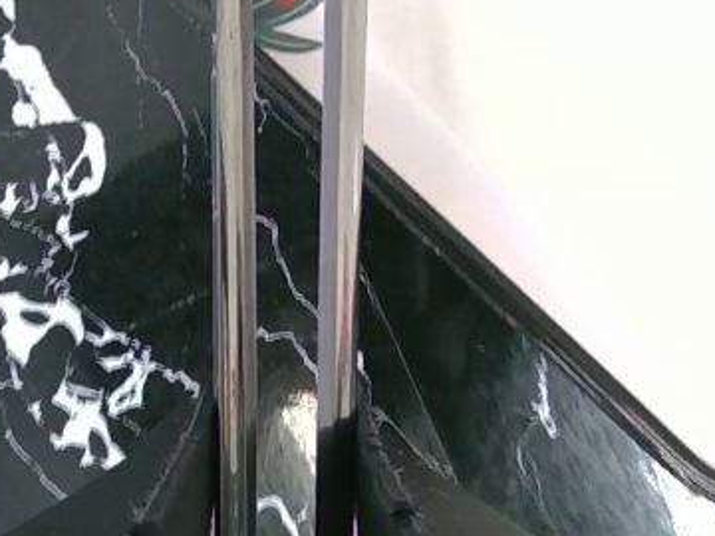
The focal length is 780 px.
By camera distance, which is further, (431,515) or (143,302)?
(143,302)

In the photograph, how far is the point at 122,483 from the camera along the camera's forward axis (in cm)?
9.7

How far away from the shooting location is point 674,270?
18.7cm

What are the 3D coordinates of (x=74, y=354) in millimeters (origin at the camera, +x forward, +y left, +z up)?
(223, 84, -26)

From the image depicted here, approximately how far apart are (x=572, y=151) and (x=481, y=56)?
1.24 inches

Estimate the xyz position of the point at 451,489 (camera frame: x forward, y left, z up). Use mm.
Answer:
(100, -12, -29)

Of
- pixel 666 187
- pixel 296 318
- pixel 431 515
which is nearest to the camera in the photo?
pixel 431 515

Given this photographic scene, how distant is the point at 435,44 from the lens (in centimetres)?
19.4

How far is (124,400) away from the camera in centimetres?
22.2

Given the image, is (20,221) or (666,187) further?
(20,221)

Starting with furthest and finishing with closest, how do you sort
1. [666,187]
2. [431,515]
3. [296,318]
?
[296,318] → [666,187] → [431,515]

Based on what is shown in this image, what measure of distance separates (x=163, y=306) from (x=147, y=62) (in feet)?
0.222

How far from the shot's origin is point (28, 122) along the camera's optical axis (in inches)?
8.69

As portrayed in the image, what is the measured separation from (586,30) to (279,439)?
0.130 meters

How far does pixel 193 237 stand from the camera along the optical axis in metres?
0.214

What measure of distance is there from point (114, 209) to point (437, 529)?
160mm

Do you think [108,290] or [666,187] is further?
[108,290]

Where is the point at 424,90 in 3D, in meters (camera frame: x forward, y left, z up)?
(0.193, -0.016, 0.043)

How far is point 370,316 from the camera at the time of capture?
8.14 inches

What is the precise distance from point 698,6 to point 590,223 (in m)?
0.053

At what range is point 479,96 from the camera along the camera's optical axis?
0.630 ft

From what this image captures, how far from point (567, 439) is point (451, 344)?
0.125ft

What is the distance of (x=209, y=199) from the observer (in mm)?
213
